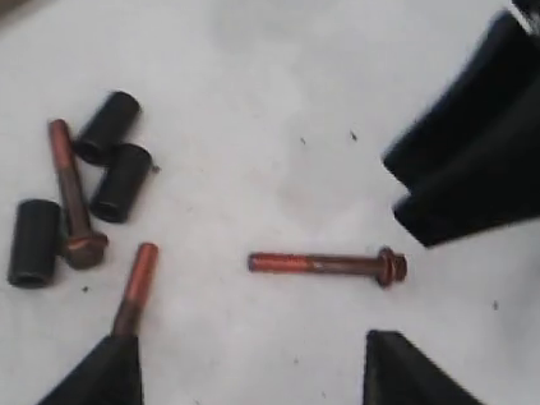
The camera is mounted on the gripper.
Query: i need the depth for pixel (x=198, y=263)
Use a full sentence.
Result: Seen from the camera, pixel (x=198, y=263) lies at a depth of 28.5 centimeters.
Query: Need the closer of pixel (x=338, y=289) and pixel (x=421, y=374) to the camera. Use a full sentence.
Result: Comparing pixel (x=338, y=289) with pixel (x=421, y=374), the nearer to the camera is pixel (x=421, y=374).
Query: I need to know if pixel (x=361, y=115) is closer than 30 centimeters to the camera. Reply YES or NO.
Result: NO
